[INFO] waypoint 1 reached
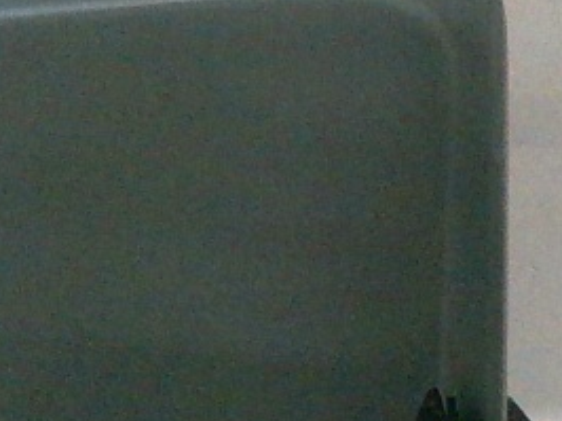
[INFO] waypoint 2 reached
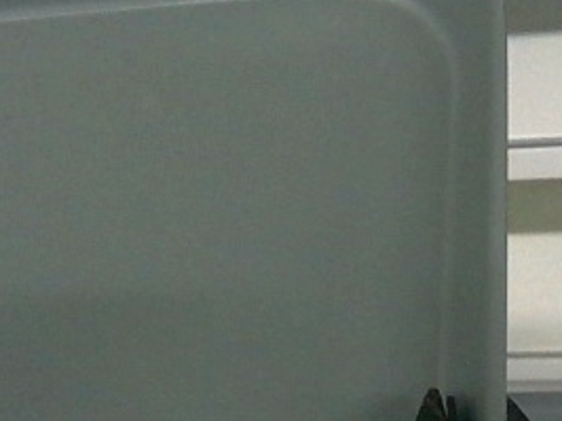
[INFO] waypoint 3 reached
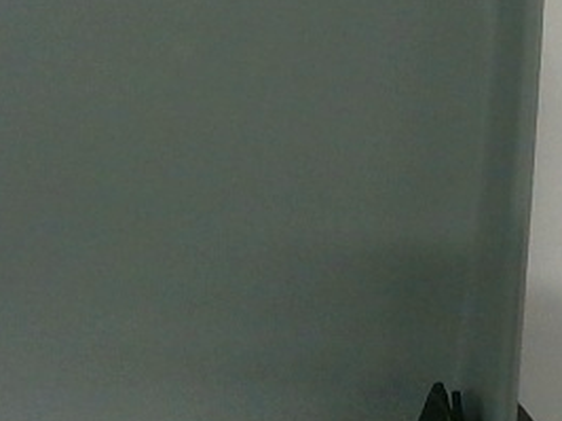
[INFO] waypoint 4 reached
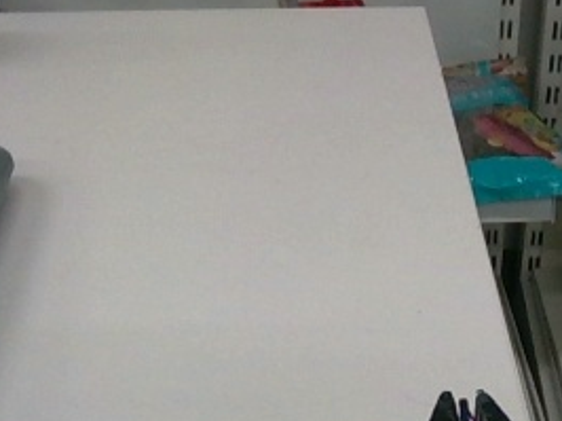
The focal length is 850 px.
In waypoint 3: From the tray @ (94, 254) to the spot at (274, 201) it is 0.031 m.
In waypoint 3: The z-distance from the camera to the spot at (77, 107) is 0.144 m.
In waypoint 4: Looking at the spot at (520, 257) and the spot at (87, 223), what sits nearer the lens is the spot at (87, 223).
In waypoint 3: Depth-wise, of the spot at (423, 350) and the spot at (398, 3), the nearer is the spot at (423, 350).
